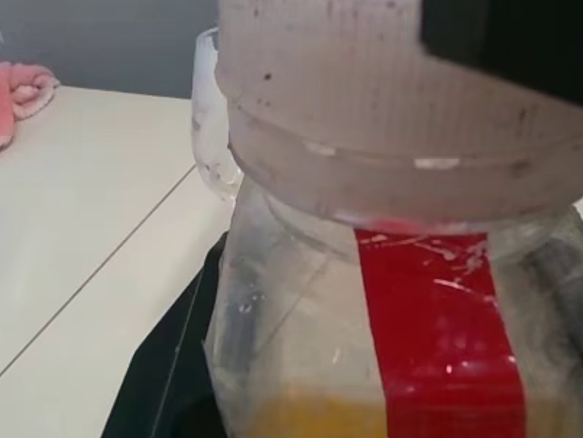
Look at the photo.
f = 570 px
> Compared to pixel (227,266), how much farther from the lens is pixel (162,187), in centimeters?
The extra depth of pixel (162,187) over pixel (227,266) is 42.3 centimetres.
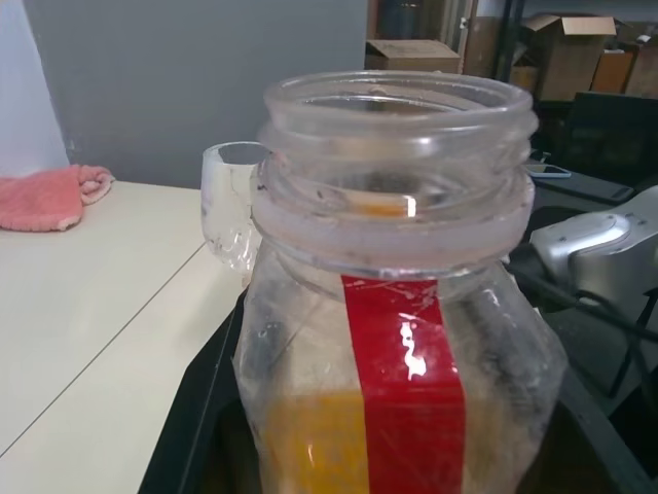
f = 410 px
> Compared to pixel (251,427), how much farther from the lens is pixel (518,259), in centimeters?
The extra depth of pixel (518,259) over pixel (251,427) is 20.2 centimetres.
